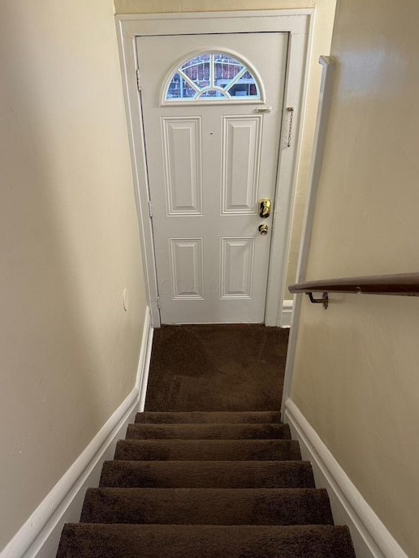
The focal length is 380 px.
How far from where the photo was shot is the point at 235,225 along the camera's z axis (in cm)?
301

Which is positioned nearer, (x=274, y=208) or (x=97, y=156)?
(x=97, y=156)

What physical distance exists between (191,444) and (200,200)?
1.76 meters

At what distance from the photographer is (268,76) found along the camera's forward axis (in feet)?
8.25

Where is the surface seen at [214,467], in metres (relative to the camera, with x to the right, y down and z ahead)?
(0.02, 0.80, 1.61)

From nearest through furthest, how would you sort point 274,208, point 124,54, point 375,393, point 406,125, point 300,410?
point 406,125, point 375,393, point 300,410, point 124,54, point 274,208

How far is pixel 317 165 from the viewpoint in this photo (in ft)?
5.04

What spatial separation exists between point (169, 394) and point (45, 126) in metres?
2.16

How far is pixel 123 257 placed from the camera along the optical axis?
2.27 meters

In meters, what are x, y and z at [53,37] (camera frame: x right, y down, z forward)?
(-0.50, -0.77, 1.23)

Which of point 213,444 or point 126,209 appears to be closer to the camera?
point 213,444

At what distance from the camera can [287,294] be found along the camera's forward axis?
10.9 feet

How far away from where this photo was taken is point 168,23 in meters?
2.35

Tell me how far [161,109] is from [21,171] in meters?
1.85

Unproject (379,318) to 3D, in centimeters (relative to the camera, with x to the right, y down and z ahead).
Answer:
(45, 11, 104)

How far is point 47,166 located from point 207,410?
6.80 feet

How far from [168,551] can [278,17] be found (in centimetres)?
271

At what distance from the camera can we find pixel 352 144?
1215 mm

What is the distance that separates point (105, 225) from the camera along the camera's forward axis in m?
1.86

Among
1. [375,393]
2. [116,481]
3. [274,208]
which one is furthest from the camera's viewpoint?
[274,208]

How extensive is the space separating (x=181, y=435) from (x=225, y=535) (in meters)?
0.99

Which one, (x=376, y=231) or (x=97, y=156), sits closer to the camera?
(x=376, y=231)

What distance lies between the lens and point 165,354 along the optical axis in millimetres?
3172
